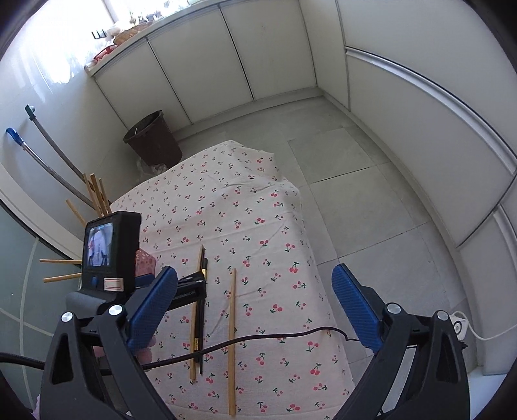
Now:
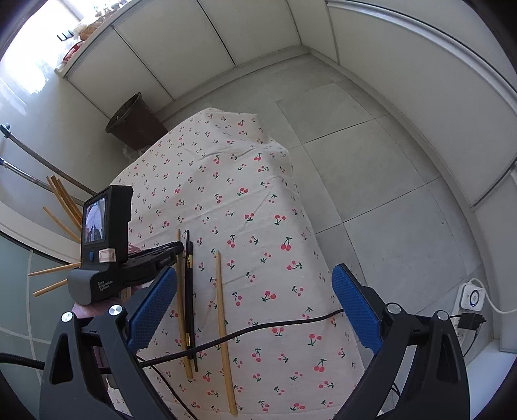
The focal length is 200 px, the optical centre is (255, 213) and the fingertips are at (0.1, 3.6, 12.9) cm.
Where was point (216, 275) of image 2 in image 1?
[231, 289]
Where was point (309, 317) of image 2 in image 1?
[309, 327]
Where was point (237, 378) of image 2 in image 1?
[240, 380]
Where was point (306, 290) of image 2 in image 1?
[307, 305]
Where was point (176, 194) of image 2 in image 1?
[197, 215]
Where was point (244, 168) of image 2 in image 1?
[261, 202]
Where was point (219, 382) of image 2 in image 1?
[222, 384]
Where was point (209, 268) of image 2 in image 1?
[224, 282]
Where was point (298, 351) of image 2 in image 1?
[298, 356]
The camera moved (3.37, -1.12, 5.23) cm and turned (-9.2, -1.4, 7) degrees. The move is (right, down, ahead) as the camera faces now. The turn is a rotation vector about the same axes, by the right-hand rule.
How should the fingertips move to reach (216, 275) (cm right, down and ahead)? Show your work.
Match in image 1: (231, 289)
Lens distortion: small
Without the rotation = (231, 289) rotated by (9.2, 1.4, -7) degrees = (244, 256)
Parallax in x = 244 - 216 = 28 px
Pixels from centre = 244 - 255 = -11 px
Depth = (focal length × move right - pixels from centre × move ahead) / parallax = (200 × 3.37 - (-11) × 5.23) / 28 = (674 - (-57.53)) / 28 = 731.53 / 28 = 26.1 cm
Right of the camera ≈ -5.3 cm
Down from the camera ≈ 8.6 cm
Offset = (right, down, depth) - fingertips = (-5.3, 8.6, 26.1) - (0.1, 3.6, 12.9) = (-5.4, 5.0, 13.2) cm
Would closing now pinch that exact spot? no
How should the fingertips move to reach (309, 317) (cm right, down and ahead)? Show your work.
Match in image 1: (309, 327)
Lens distortion: too large to triangulate
Depth by eye ≈ 19.4 cm
Right of the camera ≈ 6.1 cm
Down from the camera ≈ 11.5 cm
Offset = (right, down, depth) - fingertips = (6.1, 11.5, 19.4) - (0.1, 3.6, 12.9) = (6.0, 7.9, 6.5) cm
Would closing now pinch that exact spot? no
